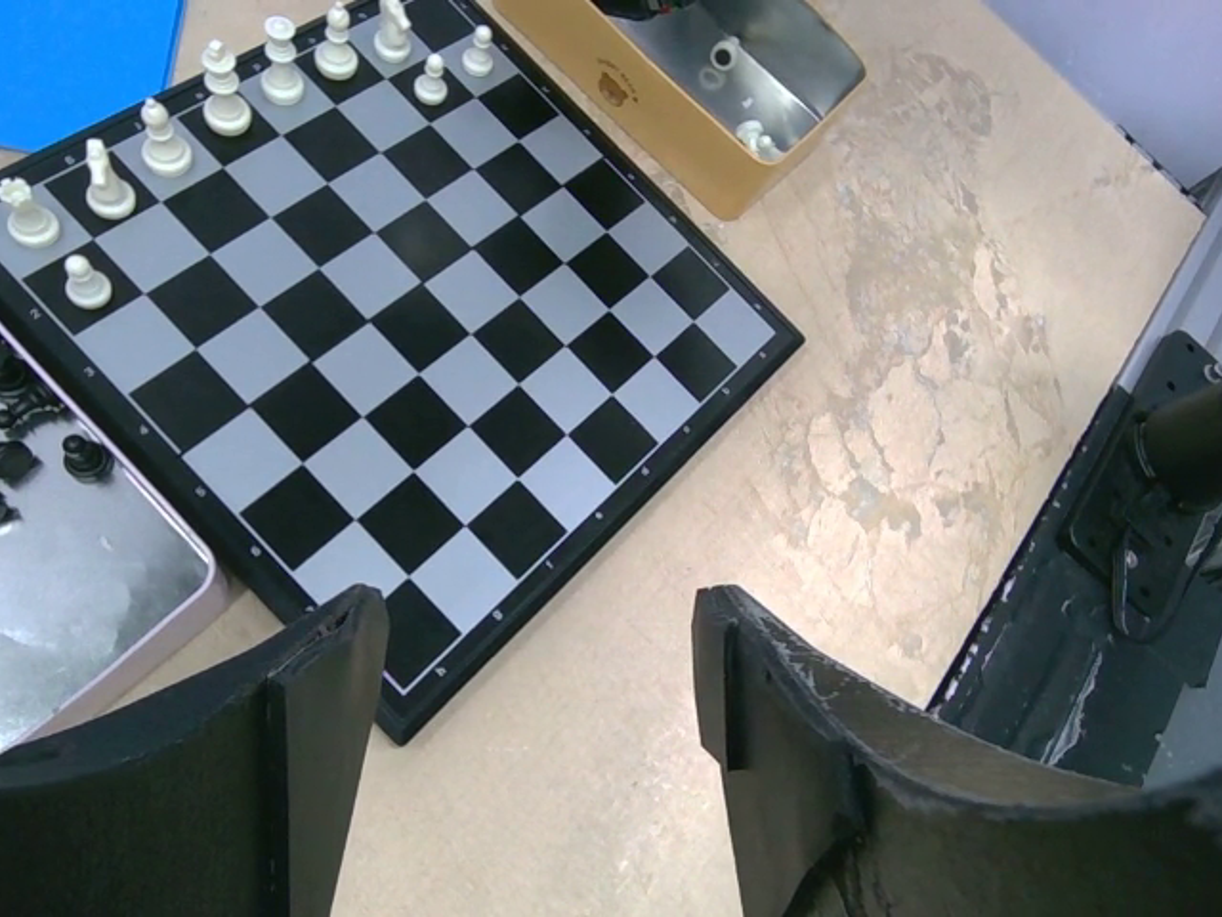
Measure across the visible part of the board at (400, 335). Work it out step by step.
True size ≈ 28.1 cm
Opposite edges: (164, 93), (602, 541)
Size in the image = √((602 − 164)² + (541 − 93)²) = 627 px
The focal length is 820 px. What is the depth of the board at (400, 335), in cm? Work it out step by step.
Depth = focal length × true size ÷ size in the image = 820 × 28.1 ÷ 627 = 36.7 cm
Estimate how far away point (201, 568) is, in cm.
31.9
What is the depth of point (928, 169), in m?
0.526
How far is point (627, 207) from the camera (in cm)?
42.2
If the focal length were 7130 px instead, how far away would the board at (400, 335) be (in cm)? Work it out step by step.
Depth = focal length × true size ÷ size in the image = 7130 × 28.1 ÷ 627 = 319.5 cm
